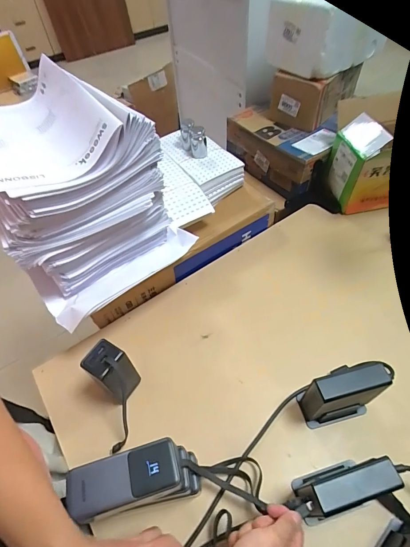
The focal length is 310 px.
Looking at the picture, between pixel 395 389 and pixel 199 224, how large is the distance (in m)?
0.495

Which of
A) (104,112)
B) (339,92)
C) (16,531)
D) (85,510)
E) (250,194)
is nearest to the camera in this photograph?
(16,531)

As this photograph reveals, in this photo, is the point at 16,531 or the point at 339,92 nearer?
the point at 16,531

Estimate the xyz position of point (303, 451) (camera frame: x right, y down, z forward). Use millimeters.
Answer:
(158, 285, 503)

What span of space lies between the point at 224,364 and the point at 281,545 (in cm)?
31.3

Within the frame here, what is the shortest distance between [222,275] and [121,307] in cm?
23.2

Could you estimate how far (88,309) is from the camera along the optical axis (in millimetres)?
525

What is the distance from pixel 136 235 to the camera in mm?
567

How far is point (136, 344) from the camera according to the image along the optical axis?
629 millimetres

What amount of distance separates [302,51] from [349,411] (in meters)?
0.828

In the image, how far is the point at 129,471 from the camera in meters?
0.369

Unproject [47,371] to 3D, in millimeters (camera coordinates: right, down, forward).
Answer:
(-301, 188, 602)

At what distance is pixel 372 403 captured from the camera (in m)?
0.537

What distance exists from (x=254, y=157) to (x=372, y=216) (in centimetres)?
36.8

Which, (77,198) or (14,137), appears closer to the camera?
(77,198)

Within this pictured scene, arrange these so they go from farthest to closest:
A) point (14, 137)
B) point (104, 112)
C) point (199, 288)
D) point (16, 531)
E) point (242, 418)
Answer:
point (199, 288), point (242, 418), point (14, 137), point (104, 112), point (16, 531)

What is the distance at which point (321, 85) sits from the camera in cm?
82.3

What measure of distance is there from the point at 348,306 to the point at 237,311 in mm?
238

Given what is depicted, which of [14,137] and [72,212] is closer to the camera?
[72,212]

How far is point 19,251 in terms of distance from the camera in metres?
0.436

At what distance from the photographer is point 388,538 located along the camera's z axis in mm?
426

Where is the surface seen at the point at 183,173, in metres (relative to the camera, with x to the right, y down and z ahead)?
(-0.049, -0.234, 0.734)

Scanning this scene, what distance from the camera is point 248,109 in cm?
100.5
